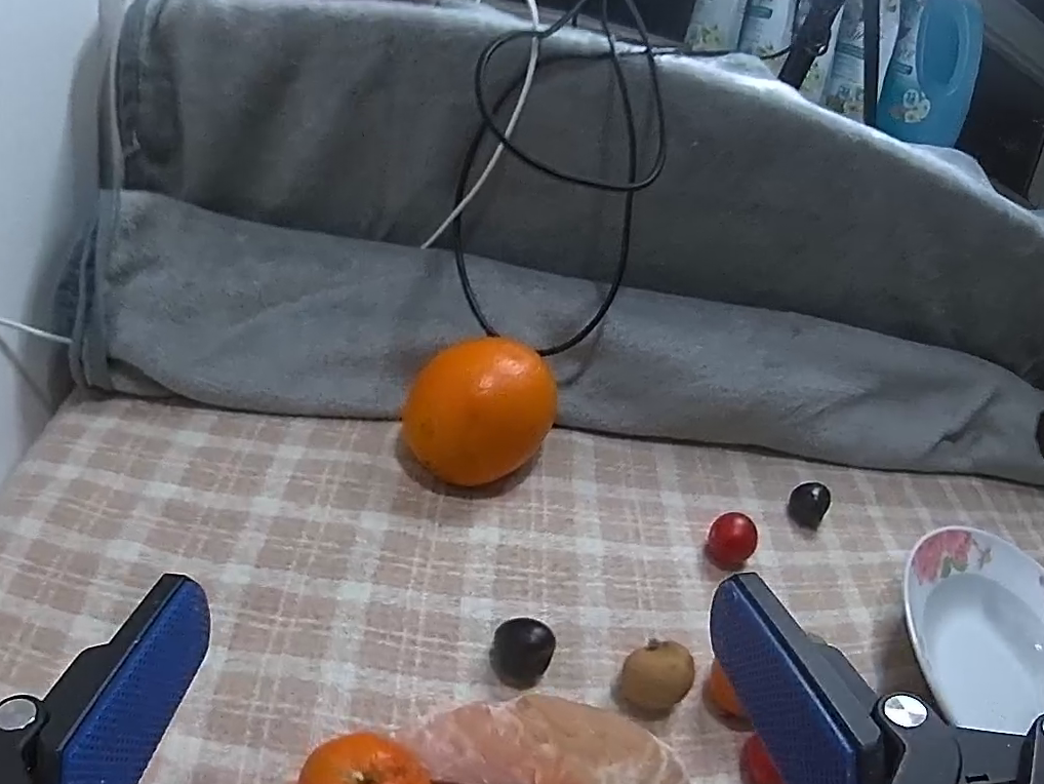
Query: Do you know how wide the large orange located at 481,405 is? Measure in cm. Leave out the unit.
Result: 7.4
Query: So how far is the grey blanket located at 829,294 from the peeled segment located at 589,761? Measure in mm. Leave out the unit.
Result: 325
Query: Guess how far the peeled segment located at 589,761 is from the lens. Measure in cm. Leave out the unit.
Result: 17.3
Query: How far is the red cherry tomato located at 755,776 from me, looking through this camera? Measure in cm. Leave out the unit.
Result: 18.0
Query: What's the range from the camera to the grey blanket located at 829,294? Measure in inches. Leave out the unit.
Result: 13.9
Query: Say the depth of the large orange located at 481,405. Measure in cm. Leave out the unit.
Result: 27.2
